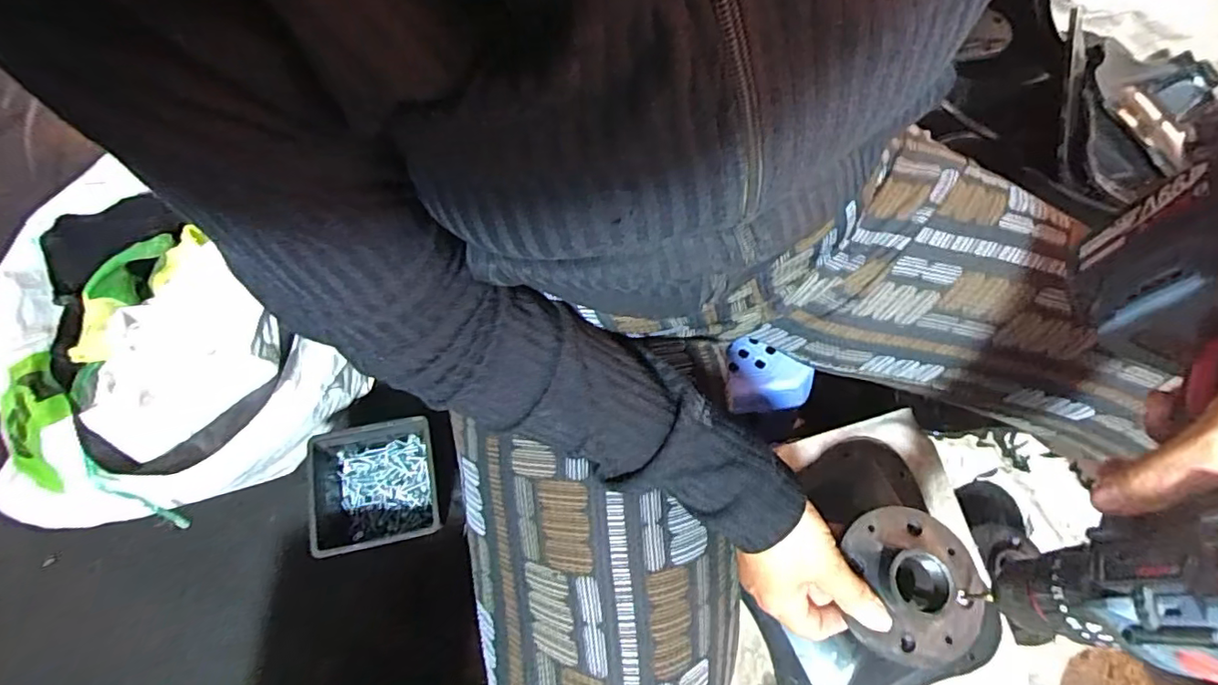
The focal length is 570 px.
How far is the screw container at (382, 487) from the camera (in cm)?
65.7
